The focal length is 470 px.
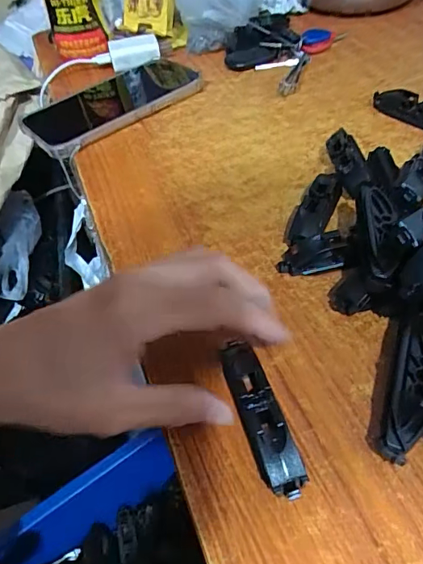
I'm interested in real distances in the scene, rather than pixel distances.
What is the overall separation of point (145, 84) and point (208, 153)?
1.096 ft

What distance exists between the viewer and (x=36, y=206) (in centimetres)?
85.1

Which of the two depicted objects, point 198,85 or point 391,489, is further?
point 198,85

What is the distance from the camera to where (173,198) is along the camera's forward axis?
13.80 inches

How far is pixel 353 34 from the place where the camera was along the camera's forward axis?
0.514 m

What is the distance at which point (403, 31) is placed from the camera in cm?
49.7

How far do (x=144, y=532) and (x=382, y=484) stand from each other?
431mm

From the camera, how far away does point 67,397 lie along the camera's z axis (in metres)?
0.187

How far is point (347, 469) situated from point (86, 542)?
457 mm

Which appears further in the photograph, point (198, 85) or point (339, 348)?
point (198, 85)

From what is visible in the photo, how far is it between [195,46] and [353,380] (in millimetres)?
413

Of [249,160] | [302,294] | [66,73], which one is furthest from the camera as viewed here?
[66,73]

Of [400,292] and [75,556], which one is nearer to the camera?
[400,292]

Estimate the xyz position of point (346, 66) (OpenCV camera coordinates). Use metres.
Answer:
(0.137, -0.219, 0.458)

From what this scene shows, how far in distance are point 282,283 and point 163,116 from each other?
23.1cm

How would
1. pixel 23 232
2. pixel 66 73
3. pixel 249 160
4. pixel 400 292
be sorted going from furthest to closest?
1. pixel 23 232
2. pixel 66 73
3. pixel 249 160
4. pixel 400 292

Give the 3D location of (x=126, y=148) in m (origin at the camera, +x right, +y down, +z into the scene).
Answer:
(-0.074, -0.117, 0.407)

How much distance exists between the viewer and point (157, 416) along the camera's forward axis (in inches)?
7.88

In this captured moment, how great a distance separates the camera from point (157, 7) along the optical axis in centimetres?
51.5

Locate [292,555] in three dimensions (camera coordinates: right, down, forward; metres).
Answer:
(0.032, 0.107, 0.187)

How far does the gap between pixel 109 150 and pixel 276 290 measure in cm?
22.1

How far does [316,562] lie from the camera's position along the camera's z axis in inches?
7.23

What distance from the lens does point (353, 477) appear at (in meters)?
0.202
